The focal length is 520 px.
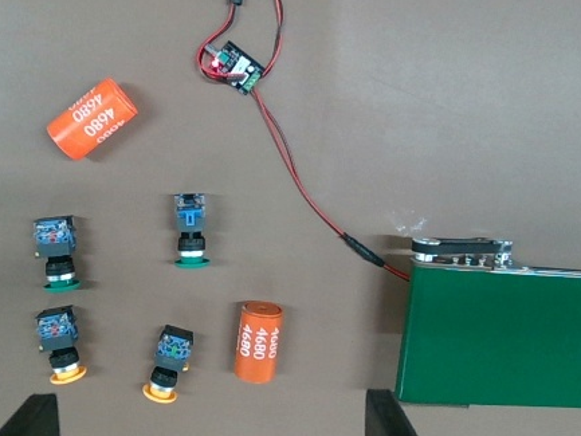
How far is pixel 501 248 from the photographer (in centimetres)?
58.3

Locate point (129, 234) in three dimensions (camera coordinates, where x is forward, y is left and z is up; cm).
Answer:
(56.2, 17.8, -1.8)

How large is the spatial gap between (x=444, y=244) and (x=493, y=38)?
237 mm

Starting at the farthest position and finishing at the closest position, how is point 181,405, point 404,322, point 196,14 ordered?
point 181,405 > point 404,322 > point 196,14

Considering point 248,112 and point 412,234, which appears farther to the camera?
point 412,234

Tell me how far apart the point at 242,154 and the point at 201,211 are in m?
0.079

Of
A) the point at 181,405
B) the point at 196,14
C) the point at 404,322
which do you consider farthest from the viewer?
the point at 181,405

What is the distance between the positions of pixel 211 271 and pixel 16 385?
0.258m

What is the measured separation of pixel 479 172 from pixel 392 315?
19.3 centimetres

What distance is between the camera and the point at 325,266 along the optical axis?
60.1 cm

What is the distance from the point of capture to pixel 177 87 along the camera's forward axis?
542 millimetres

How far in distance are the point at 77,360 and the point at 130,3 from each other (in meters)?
0.386

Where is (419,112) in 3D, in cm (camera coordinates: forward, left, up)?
(58.6, -14.1, 11.8)

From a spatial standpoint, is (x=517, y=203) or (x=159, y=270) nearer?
(x=159, y=270)

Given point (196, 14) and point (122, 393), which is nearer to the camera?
point (196, 14)

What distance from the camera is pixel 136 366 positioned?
58.9 centimetres

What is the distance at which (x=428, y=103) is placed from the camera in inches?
23.07

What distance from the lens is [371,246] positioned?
0.605 m

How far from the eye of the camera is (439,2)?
22.37 inches

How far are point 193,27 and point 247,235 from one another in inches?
9.07

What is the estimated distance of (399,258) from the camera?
61.3 centimetres

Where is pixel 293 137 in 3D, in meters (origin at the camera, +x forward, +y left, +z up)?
(0.570, -0.002, 0.088)

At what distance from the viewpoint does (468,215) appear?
61.6 cm
